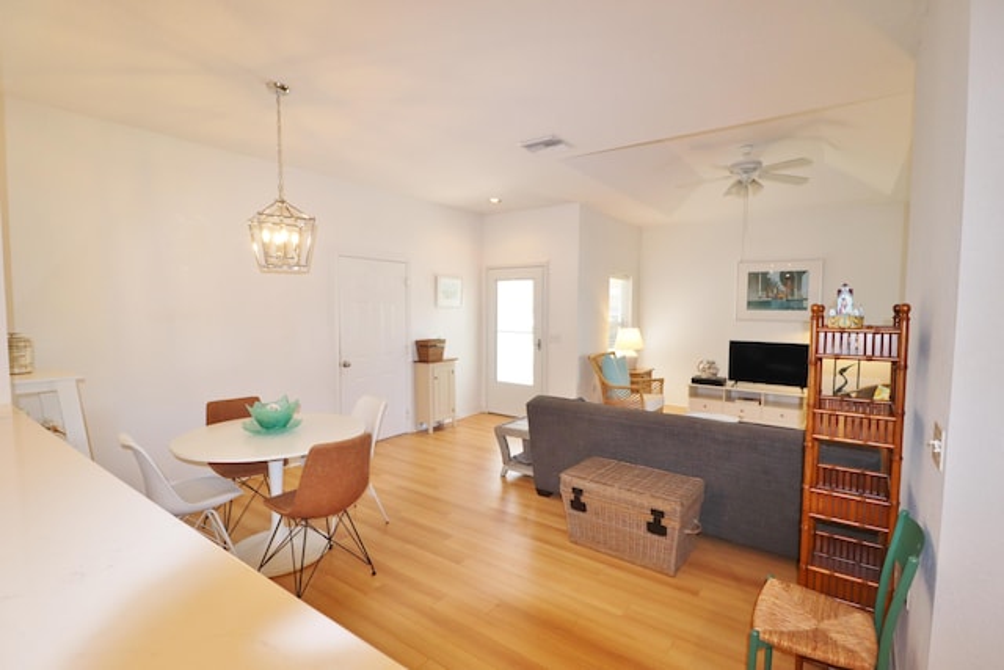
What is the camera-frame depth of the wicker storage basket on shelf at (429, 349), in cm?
541.8
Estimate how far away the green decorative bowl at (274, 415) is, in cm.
267.8
